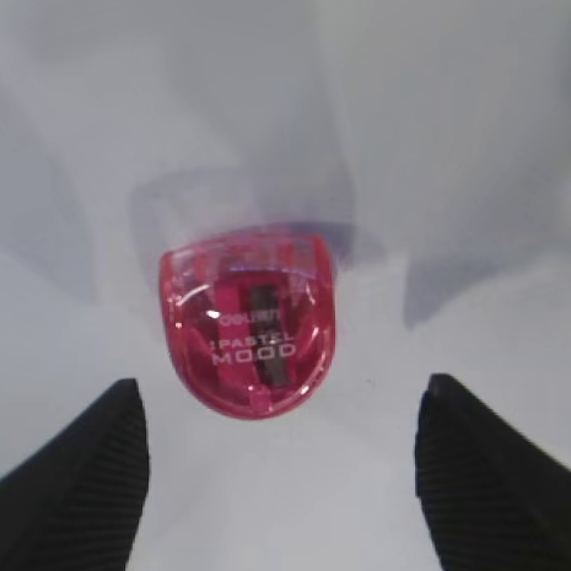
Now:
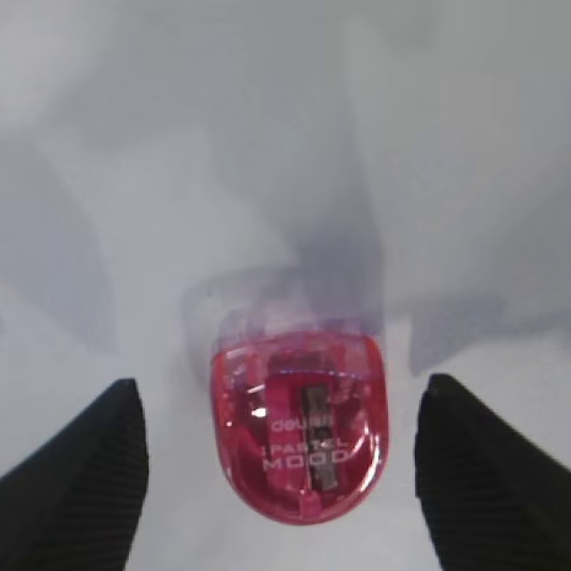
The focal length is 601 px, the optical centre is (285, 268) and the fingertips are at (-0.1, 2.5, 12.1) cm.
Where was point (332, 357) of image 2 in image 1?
[280, 257]
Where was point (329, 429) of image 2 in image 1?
[277, 323]
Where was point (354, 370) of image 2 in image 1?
[302, 267]
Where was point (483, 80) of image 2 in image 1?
out of view
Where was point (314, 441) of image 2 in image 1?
[263, 335]
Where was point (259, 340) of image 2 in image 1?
[207, 242]
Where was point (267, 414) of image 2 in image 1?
[216, 312]
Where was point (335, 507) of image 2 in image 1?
[285, 401]
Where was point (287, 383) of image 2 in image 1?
[235, 281]
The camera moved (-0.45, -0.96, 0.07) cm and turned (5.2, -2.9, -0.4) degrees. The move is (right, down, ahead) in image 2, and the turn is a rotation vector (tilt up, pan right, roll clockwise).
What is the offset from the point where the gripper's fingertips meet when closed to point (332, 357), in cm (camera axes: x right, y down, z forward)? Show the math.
In image 1: (280, 257)
Lens distortion: small
Without the rotation = (280, 257) rotated by (-5.2, 2.9, 0.4) degrees = (310, 312)
Parallax in y = 312 - 357 = -45 px
Pixels from centre = 312 - 268 = 44 px
Depth = (focal length · move down - pixels from centre · move ahead) / parallax = (601 · (-0.96) - 44 · 0.07) / (-45) = (-576.96 - 3.08) / (-45) = -580.04 / (-45) = 12.9 cm
Right of the camera = (x - centre x) · depth / focal length = (332 - 285) · 12.9 / 601 = 1.0 cm
Down from the camera = (y - centre y) · depth / focal length = (357 - 268) · 12.9 / 601 = 1.9 cm
Offset = (right, down, depth) - fingertips = (1.0, 1.9, 12.9) - (-0.1, 2.5, 12.1) = (1.1, -0.6, 0.8) cm
Is that point where the fingertips would close? maybe
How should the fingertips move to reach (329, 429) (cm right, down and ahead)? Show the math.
In image 1: (277, 323)
Lens distortion: small
Without the rotation = (277, 323) rotated by (-5.2, 2.9, 0.4) degrees = (307, 379)
Parallax in y = 379 - 429 = -50 px
Pixels from centre = 379 - 268 = 111 px
Depth = (focal length · move down - pixels from centre · move ahead) / parallax = (601 · (-0.96) - 111 · 0.07) / (-50) = (-576.96 - 7.77) / (-50) = -584.73 / (-50) = 11.7 cm
Right of the camera = (x - centre x) · depth / focal length = (329 - 285) · 11.7 / 601 = 0.9 cm
Down from the camera = (y - centre y) · depth / focal length = (429 - 268) · 11.7 / 601 = 3.1 cm
Offset = (right, down, depth) - fingertips = (0.9, 3.1, 11.7) - (-0.1, 2.5, 12.1) = (1.0, 0.6, -0.4) cm
Is that point where the fingertips would close? yes
